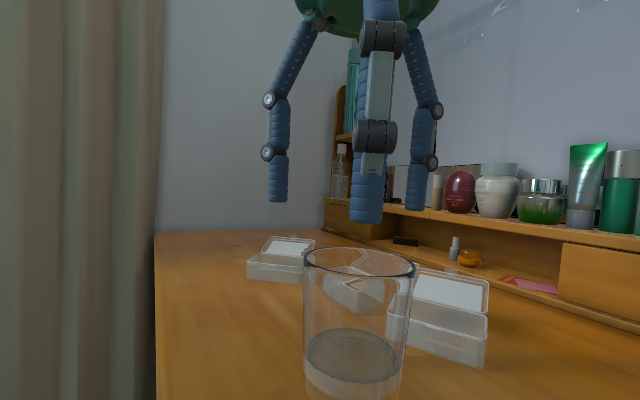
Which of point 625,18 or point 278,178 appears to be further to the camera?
point 625,18

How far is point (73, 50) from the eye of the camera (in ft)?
1.944

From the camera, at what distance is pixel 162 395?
19.0 centimetres

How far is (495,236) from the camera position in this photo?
547mm

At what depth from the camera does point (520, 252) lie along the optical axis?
509 millimetres

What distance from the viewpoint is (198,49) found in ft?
2.505

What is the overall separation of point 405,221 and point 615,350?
0.476 metres

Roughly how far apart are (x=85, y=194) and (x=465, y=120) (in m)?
0.808

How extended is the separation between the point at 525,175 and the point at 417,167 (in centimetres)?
37.5

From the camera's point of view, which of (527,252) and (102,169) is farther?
(102,169)

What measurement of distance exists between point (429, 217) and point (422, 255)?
0.085 m

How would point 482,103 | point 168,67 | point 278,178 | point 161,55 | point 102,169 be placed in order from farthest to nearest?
point 168,67 > point 161,55 > point 102,169 > point 482,103 > point 278,178

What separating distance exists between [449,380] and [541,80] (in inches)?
19.46

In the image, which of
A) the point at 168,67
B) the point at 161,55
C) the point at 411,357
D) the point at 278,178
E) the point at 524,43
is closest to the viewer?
the point at 278,178

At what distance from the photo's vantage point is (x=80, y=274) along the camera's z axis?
0.608 metres

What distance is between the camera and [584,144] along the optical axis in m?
0.391

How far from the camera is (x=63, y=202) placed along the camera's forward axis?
623 mm

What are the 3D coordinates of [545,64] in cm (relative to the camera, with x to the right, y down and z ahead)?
(36.7, -22.1, 46.5)

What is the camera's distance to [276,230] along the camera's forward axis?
2.806ft

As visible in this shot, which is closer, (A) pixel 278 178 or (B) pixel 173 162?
(A) pixel 278 178

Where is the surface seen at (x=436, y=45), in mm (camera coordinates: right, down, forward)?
(266, -352, 651)

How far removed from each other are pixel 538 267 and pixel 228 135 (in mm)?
777

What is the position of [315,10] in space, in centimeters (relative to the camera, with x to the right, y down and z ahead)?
(-0.3, -13.6, 20.5)
